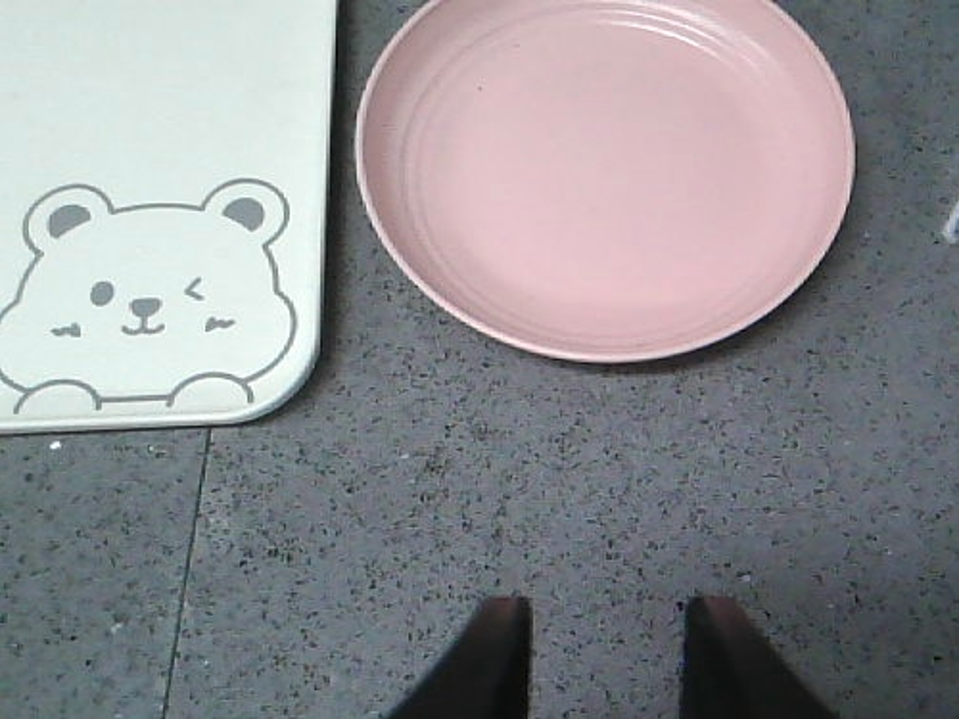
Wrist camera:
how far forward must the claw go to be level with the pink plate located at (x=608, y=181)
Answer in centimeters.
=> Approx. 30.7 centimeters.
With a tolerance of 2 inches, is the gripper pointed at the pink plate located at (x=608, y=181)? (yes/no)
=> Yes.
